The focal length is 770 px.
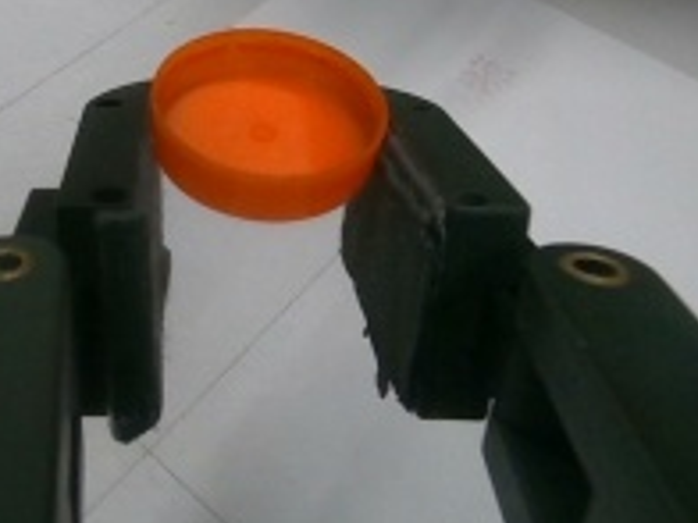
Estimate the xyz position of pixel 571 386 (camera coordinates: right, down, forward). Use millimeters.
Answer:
(19, 11, 74)

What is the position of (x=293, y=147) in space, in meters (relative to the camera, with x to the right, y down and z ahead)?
(-0.008, -0.016, 0.108)

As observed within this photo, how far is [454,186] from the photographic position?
0.301 feet

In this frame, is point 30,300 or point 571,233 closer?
point 30,300

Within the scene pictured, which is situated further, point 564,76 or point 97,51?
point 564,76

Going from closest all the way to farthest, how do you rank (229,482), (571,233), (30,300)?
(30,300) → (229,482) → (571,233)

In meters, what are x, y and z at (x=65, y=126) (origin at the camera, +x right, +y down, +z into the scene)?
(-0.072, -0.035, 0.187)

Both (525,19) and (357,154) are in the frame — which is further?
(525,19)

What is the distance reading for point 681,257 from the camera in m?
0.203

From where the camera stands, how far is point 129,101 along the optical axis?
4.14 inches

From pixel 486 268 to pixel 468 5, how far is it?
171 mm

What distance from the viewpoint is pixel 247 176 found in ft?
0.326

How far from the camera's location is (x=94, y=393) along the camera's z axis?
0.086 meters

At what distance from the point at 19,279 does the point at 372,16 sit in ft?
0.589

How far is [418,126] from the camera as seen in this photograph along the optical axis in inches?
4.21

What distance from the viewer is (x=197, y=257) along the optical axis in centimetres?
17.4

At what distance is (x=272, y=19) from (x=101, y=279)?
0.159 meters

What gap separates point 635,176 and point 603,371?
15.7 cm

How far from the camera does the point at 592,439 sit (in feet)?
0.230

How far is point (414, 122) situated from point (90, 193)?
0.153 ft

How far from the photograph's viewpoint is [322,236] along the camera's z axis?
18.5 cm

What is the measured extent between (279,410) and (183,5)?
0.126 m

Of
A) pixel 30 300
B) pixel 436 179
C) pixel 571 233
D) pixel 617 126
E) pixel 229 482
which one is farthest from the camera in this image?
pixel 617 126
